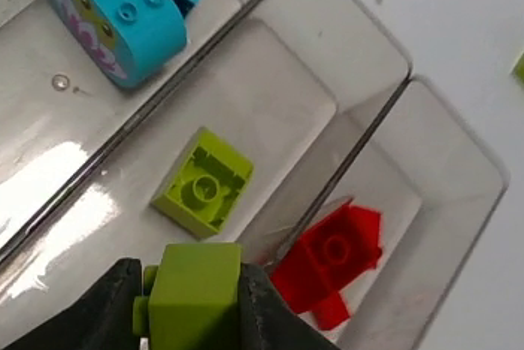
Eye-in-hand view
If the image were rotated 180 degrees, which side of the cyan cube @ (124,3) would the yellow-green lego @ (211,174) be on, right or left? Left.
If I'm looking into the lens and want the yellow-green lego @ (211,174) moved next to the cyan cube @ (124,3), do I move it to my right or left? Right.
